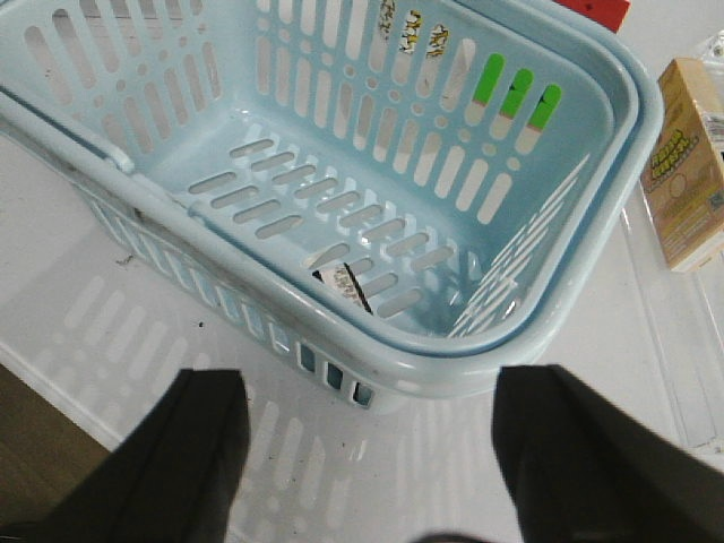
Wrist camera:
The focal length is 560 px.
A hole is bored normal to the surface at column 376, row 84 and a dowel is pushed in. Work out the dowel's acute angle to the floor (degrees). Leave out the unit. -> 5
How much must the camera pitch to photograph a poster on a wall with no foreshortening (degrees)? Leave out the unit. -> 61
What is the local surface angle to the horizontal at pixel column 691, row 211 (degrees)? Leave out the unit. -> 89
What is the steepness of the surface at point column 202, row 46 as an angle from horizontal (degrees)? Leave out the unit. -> 86
